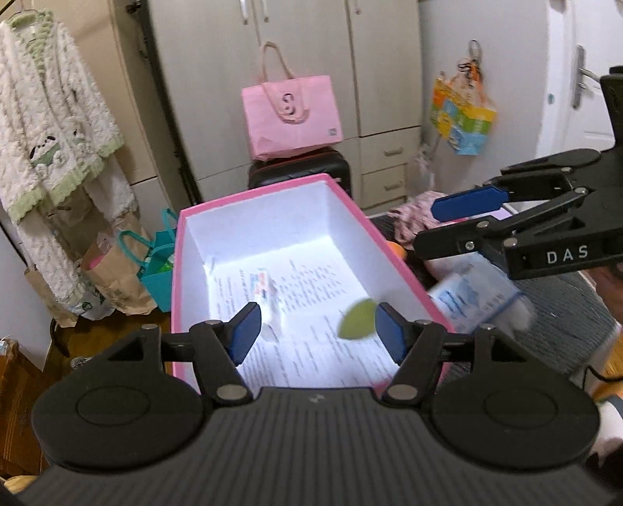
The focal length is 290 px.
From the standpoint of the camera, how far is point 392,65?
1026mm

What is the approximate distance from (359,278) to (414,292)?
5.47 inches

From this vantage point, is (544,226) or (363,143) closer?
(544,226)

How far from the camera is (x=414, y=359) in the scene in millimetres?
76

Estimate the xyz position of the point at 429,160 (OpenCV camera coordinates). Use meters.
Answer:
(0.539, -0.377, 1.261)

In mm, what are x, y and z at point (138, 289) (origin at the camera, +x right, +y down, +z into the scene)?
(-663, 181, 938)

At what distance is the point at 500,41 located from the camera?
624 mm

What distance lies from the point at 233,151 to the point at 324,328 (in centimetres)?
89.6

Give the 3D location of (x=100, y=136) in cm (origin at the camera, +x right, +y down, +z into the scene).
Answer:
(-74.2, -36.1, 75.8)

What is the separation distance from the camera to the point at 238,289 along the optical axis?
38.3 cm

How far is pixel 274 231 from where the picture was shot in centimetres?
41.6

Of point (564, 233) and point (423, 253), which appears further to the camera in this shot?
point (423, 253)

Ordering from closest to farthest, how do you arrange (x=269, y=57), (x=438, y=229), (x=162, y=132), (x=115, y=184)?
(x=438, y=229), (x=269, y=57), (x=115, y=184), (x=162, y=132)

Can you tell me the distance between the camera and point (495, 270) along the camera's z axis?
0.293 metres

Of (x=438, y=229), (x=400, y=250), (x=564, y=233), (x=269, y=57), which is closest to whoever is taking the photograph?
(x=564, y=233)

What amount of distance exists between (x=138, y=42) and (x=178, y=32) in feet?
1.192

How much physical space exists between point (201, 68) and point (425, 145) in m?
1.014

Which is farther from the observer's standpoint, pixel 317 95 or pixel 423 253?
pixel 317 95

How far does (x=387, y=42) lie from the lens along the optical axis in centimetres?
95.8

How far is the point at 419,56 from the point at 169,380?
137.7cm

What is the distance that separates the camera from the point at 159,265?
3.211 ft

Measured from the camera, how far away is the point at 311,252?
0.429 meters

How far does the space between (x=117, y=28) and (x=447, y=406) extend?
1.289 m
